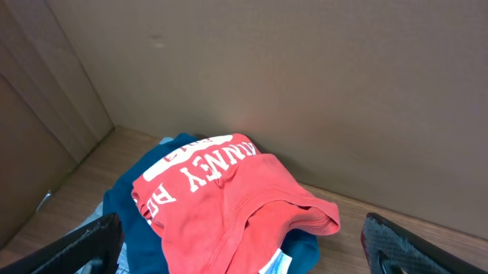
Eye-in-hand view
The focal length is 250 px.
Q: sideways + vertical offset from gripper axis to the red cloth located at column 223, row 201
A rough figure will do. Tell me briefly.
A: It's 3 cm to the left and 14 cm down.
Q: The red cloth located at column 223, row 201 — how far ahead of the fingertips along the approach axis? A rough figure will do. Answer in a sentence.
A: The approach-axis offset between the TCP and the red cloth located at column 223, row 201 is 17 cm.
